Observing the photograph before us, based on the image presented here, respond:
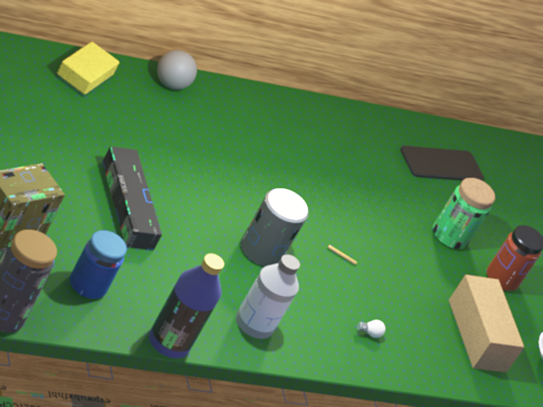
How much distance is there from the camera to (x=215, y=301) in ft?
11.315

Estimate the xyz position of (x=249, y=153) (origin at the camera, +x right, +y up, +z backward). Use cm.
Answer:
(-3.8, 8.5, -394.7)

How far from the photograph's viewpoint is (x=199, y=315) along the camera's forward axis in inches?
136.08

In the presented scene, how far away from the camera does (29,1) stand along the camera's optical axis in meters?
3.887

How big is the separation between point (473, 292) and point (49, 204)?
0.787m

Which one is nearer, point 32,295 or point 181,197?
point 32,295

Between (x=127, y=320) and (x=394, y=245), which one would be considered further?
(x=394, y=245)

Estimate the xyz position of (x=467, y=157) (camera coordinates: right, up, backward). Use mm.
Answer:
(347, 82, -4183)

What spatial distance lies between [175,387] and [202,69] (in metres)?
0.764

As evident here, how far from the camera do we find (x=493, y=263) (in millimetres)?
3952

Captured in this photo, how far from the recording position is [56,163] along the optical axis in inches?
146.64

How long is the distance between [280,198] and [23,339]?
51.9 centimetres

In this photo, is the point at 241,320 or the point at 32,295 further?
the point at 241,320

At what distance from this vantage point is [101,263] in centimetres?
347.9

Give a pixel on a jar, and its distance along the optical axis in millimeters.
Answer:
[97, 264], 3480 millimeters

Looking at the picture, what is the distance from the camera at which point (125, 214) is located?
12.021 feet

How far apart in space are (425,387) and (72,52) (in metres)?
0.829

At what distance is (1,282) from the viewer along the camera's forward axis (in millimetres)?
3349
